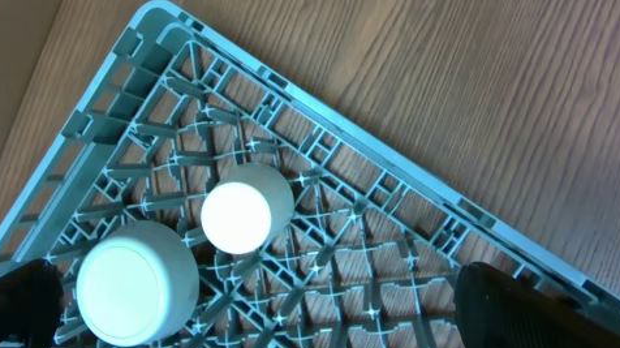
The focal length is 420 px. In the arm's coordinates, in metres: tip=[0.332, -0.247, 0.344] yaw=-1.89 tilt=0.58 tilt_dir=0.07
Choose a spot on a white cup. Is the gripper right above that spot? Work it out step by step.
White cup: pixel (250, 202)
Spot straight below the gripper: (340, 196)
Offset right in the picture: about -0.063 m
Offset up in the picture: about 0.001 m
Picture right, in the arm's axes = (cos(yaw), sin(yaw)) = (cos(-1.89), sin(-1.89)) = (-0.314, -0.949)
Picture up, in the arm's axes = (-sin(yaw), cos(yaw)) = (0.949, -0.314)
Move = offset right * picture right + offset up * picture up = -0.063 * (-0.314, -0.949) + 0.001 * (0.949, -0.314) = (0.021, 0.059) m
Target = tip + move = (0.332, -0.247) + (0.021, 0.059) = (0.353, -0.188) m
Distance to move = sqrt(0.021^2 + 0.059^2) = 0.063 m
Lined up (within 0.02 m)? 0.063 >= 0.02, so no
